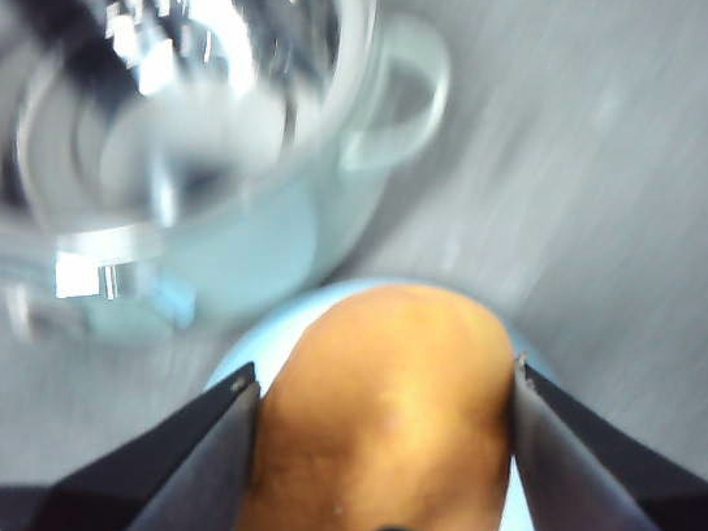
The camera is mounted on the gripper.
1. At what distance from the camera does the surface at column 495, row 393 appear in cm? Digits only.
11.5
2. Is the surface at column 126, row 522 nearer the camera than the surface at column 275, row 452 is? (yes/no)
Yes
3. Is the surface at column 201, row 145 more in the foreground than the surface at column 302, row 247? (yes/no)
No
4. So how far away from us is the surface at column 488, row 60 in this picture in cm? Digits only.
40.3
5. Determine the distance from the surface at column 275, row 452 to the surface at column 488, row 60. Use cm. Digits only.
35.8
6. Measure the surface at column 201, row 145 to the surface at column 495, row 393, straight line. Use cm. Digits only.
29.9
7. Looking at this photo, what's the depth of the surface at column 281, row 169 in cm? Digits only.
23.8
